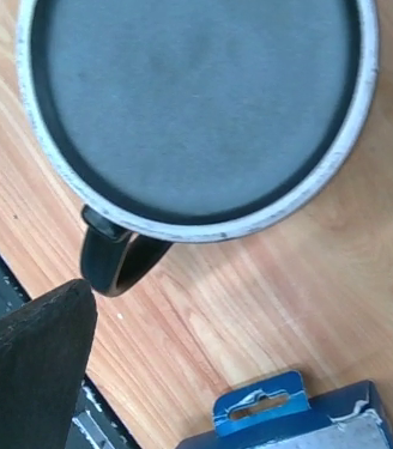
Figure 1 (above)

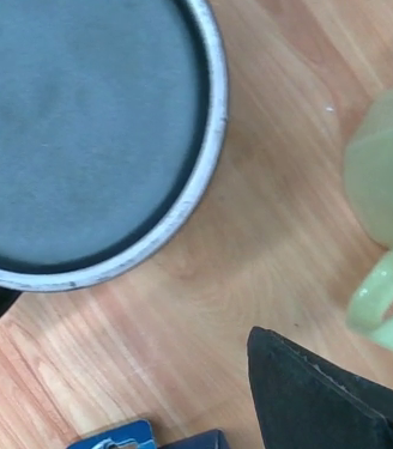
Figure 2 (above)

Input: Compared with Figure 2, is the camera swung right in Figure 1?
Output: no
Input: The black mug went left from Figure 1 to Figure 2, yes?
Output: yes
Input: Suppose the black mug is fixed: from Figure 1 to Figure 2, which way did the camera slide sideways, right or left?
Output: right
